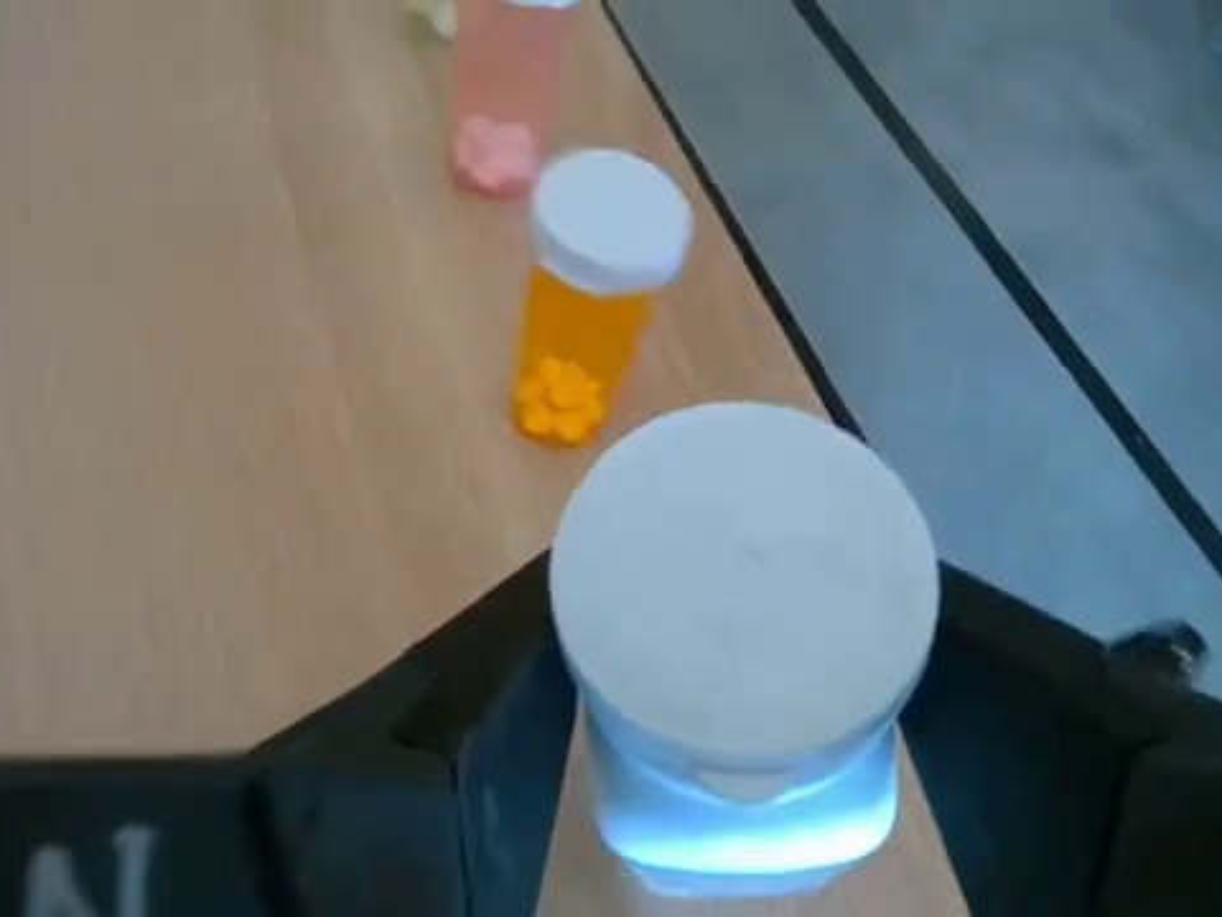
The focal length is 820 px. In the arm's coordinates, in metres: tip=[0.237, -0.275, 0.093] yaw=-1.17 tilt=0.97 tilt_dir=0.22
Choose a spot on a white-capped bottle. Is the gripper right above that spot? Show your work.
White-capped bottle: at (737, 599)
Spot straight below the gripper: (738, 601)
Error right in the picture ≈ -0.010 m
Error up in the picture ≈ -0.012 m
Picture right, in the arm's axes = (cos(yaw), sin(yaw)) = (cos(-1.17), sin(-1.17)) = (0.390, -0.921)
Picture up, in the arm's axes = (-sin(yaw), cos(yaw)) = (0.921, 0.390)
Move = error right * picture right + error up * picture up = -0.010 * (0.390, -0.921) + (-0.012) * (0.921, 0.390) = (-0.015, 0.005) m
Target = tip + move = (0.237, -0.275) + (-0.015, 0.005) = (0.222, -0.270) m
Distance to move = sqrt((-0.015)^2 + 0.005^2) = 0.016 m
Lined up (within 0.02 m)? 0.016 < 0.02, so yes
